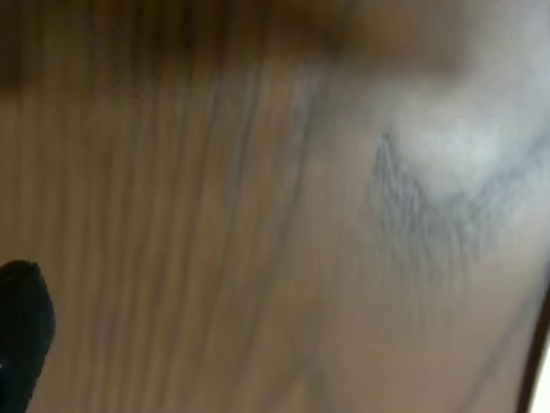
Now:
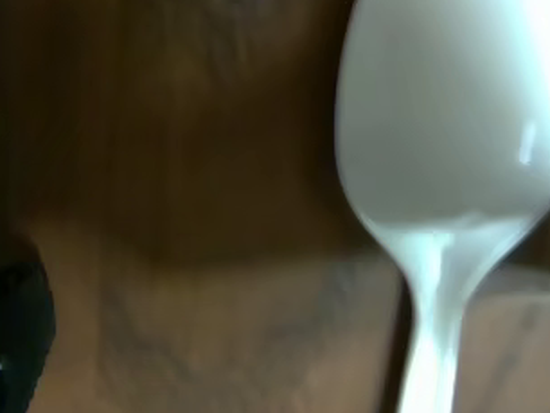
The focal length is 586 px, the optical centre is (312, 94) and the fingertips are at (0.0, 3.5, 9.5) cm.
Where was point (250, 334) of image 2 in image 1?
[480, 174]
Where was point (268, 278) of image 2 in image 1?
[502, 128]
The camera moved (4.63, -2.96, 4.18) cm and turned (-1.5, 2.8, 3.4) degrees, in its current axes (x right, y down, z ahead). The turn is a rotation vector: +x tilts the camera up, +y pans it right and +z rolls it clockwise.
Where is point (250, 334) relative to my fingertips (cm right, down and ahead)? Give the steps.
Match in image 1: (480, 174)
Lens distortion: small
With the camera's turn undone = (480, 174) rotated by (1.5, -2.8, -3.4) degrees = (453, 148)
Shift in x = 453 − 250 = 203 px
Pixels from centre = 453 − 312 = 141 px
Depth = (focal length × move right − pixels from centre × move ahead) ÷ shift = (586 × 4.63 − 141 × 4.18) ÷ 203 = (2713.18 − 589.38) ÷ 203 = 2123.8 ÷ 203 = 10.5 cm
Right of the camera = (x − centre x) × depth ÷ focal length = (250 − 312) × 10.5 ÷ 586 = -1.1 cm
Down from the camera = (y − centre y) × depth ÷ focal length = (334 − 94) × 10.5 ÷ 586 = 4.3 cm
From the fingertips = (right, down, depth) − fingertips = (-1.1, 4.3, 10.5) − (0.0, 3.5, 9.5) = (-1.1, 0.8, 1.0) cm
Between the fingers? maybe
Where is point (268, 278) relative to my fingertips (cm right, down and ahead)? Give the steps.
Match in image 1: (502, 128)
Lens distortion: small
With the camera's turn undone = (502, 128) rotated by (1.5, -2.8, -3.4) degrees = (472, 102)
Shift in x = 472 − 268 = 204 px
Pixels from centre = 472 − 312 = 160 px
Depth = (focal length × move right − pixels from centre × move ahead) ÷ shift = (586 × 4.63 − 160 × 4.18) ÷ 204 = (2713.18 − 668.8) ÷ 204 = 2044.38 ÷ 204 = 10.0 cm
Right of the camera = (x − centre x) × depth ÷ focal length = (268 − 312) × 10.0 ÷ 586 = -0.8 cm
Down from the camera = (y − centre y) × depth ÷ focal length = (278 − 94) × 10.0 ÷ 586 = 3.1 cm
From the fingertips = (right, down, depth) − fingertips = (-0.8, 3.1, 10.0) − (0.0, 3.5, 9.5) = (-0.8, -0.4, 0.5) cm
Between the fingers? maybe
